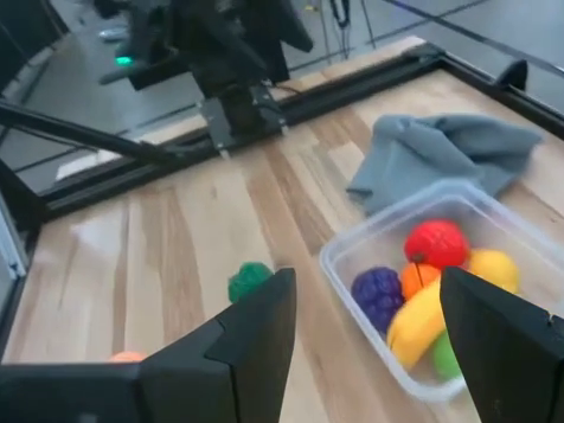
The remaining forward travel before the fingers are even with the banana is 14.9 centimetres.
To center the banana on the tool axis, the gripper moves 5.3 centimetres to the right and 12.6 centimetres down.
